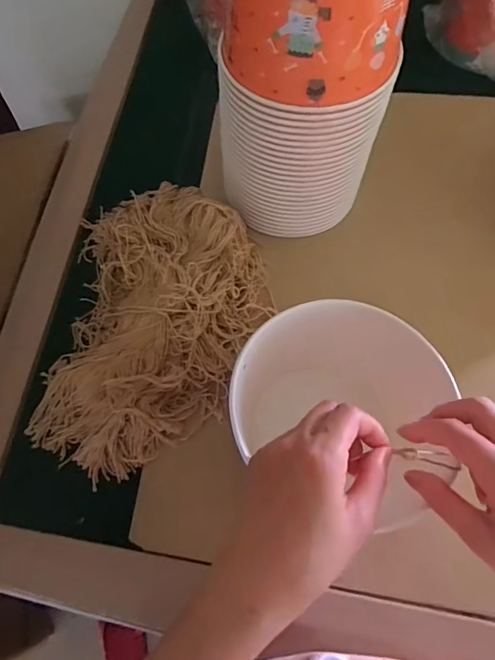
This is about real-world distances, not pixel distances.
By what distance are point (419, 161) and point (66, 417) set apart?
521 mm

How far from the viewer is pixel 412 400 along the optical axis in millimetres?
399

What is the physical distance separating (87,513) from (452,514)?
1.050 feet

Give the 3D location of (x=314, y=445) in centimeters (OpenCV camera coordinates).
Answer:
(3.6, 6.4, 28.7)

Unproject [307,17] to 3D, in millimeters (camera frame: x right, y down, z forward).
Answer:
(42, -224, 322)

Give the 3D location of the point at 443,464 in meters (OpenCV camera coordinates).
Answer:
(0.126, 0.086, 0.341)

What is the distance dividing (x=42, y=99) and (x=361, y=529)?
1.15 metres

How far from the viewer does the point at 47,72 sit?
101.9 centimetres

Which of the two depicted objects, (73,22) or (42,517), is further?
(73,22)

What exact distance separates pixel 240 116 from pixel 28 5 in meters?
0.81

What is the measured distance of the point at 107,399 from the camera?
1.501ft

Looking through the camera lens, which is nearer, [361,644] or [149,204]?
[361,644]

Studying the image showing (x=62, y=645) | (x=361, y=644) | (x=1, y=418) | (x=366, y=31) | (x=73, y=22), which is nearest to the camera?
(x=366, y=31)

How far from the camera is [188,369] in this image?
474 millimetres

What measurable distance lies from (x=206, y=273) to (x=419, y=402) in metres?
0.23

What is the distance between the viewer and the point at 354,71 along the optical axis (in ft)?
1.20

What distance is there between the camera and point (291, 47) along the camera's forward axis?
34.3cm

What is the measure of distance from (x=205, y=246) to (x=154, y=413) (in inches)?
6.86

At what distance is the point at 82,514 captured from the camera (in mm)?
465

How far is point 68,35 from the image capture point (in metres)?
0.99

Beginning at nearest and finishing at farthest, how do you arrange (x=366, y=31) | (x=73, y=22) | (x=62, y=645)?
(x=366, y=31) → (x=73, y=22) → (x=62, y=645)

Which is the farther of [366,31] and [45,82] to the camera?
[45,82]

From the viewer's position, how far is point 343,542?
281mm
